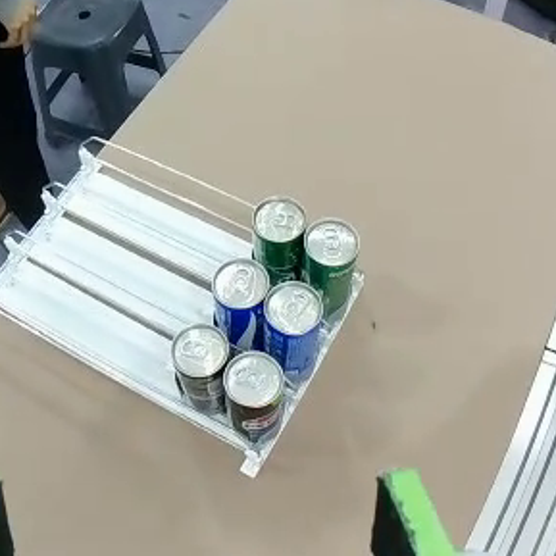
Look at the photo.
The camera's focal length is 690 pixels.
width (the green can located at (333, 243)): 0.047 m
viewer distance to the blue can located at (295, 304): 0.598 m
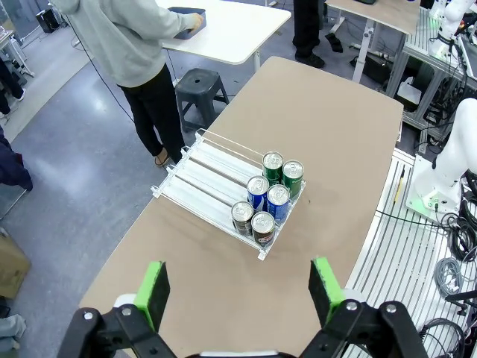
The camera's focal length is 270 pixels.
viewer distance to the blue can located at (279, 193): 0.598 m
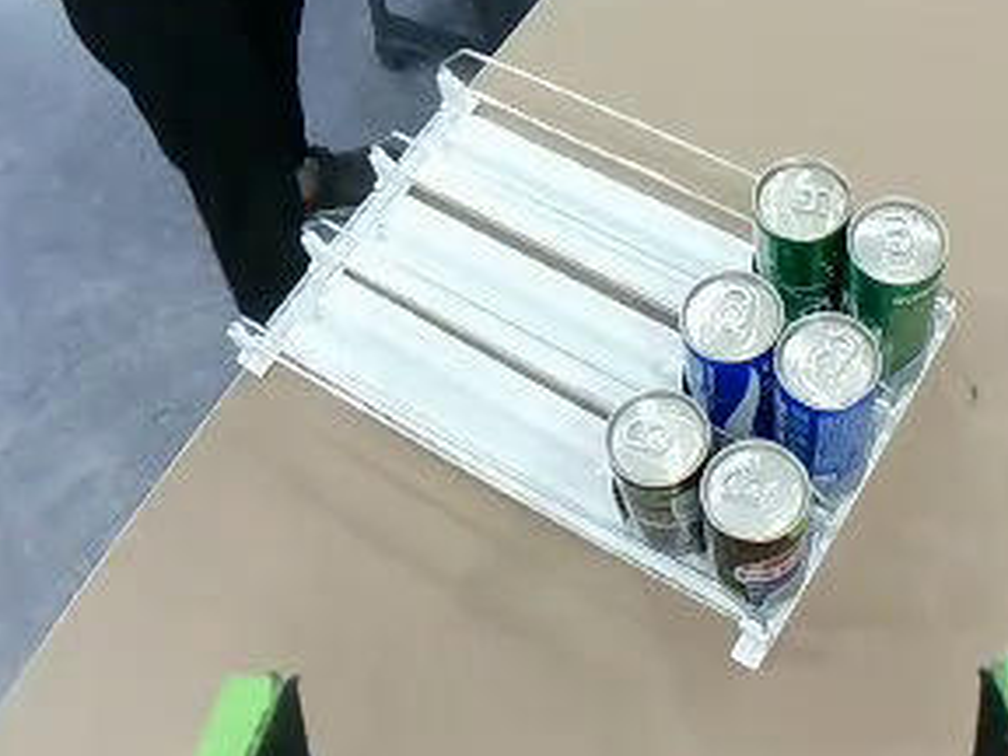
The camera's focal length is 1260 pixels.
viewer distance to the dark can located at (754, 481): 0.588 m
